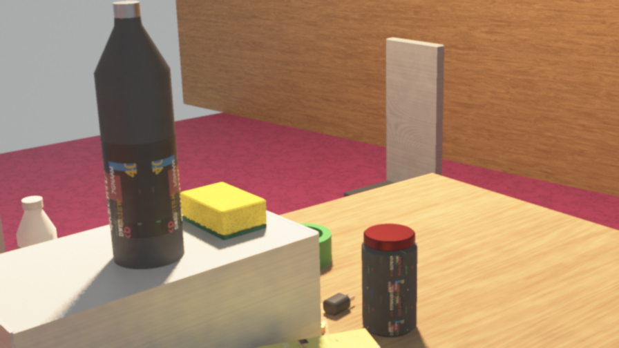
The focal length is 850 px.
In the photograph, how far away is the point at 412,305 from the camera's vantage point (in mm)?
1193

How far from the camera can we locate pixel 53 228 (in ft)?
4.281

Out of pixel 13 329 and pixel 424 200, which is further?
pixel 424 200

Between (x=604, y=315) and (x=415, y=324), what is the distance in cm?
28.3

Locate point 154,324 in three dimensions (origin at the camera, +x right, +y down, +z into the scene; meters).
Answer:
(-0.179, 0.174, 0.982)

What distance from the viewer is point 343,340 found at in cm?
108.5

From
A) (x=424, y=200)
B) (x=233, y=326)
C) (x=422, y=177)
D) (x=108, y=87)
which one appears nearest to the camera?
(x=108, y=87)

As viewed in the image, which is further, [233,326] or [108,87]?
[233,326]

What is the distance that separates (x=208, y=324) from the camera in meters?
1.033

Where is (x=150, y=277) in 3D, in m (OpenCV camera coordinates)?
(-0.185, 0.122, 0.997)

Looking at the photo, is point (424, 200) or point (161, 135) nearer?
point (161, 135)

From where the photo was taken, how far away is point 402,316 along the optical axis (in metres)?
1.187

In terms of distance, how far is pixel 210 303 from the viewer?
3.369 feet

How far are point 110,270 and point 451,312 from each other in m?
0.521

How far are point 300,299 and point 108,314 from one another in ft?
0.908

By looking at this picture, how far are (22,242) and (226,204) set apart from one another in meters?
0.370

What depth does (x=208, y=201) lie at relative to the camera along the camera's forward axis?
113.2cm

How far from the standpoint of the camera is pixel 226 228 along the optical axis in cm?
110.0

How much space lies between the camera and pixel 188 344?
101.9cm

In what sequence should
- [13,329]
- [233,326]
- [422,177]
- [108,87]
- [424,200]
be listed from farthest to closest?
[422,177], [424,200], [233,326], [108,87], [13,329]

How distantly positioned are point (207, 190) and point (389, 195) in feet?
2.261

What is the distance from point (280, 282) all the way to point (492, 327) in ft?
1.098

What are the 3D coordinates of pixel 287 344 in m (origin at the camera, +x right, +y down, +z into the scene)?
(-0.028, 0.216, 1.079)
